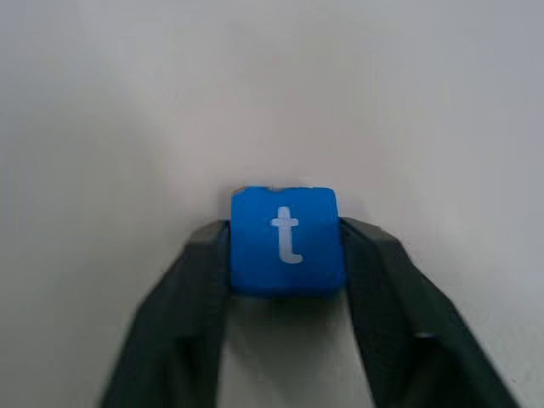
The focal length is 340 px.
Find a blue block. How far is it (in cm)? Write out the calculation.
Pixel: (286, 244)
Opposite edges: (231, 241), (340, 241)
Apparent span = 340 - 231 = 109 px
Physical span: about 3.0 cm
Depth = focal length * physical span / apparent span = 340 * 3.0 / 109 = 9.4 cm
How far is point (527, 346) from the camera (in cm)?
9.4
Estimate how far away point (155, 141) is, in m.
0.121
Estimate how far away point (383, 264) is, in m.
0.069
